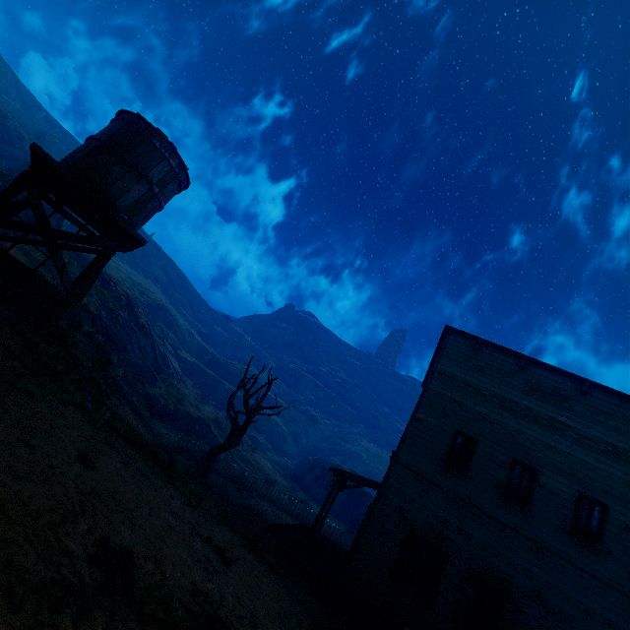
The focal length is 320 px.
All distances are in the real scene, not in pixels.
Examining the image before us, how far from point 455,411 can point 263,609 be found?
30.5 ft

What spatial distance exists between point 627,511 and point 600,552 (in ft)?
5.30

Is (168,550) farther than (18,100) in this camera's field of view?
No

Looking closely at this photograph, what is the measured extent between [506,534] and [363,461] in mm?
64088

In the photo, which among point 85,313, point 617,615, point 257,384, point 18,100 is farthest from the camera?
point 18,100

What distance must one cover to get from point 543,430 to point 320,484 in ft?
104

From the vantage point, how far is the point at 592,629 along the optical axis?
8859mm

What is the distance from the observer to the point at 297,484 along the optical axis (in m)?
40.8

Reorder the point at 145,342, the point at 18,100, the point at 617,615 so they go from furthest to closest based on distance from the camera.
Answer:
the point at 18,100, the point at 145,342, the point at 617,615

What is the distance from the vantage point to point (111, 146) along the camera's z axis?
8.45m

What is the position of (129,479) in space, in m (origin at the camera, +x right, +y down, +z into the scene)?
(-3.54, 3.14, 6.01)

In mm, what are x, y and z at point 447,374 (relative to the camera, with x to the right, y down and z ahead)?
(5487, 2468, 13055)

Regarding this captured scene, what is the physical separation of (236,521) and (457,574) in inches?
320

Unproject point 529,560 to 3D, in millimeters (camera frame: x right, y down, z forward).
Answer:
(6648, 7626, 9781)

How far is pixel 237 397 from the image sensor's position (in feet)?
179

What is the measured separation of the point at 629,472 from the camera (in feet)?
34.4

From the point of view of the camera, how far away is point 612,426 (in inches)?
441

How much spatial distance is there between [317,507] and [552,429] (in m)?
27.1

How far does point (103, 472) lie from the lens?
543 cm

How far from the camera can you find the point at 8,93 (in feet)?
220

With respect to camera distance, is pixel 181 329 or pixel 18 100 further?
pixel 18 100

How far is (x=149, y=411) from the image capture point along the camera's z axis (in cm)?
2145

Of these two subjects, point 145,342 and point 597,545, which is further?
point 145,342
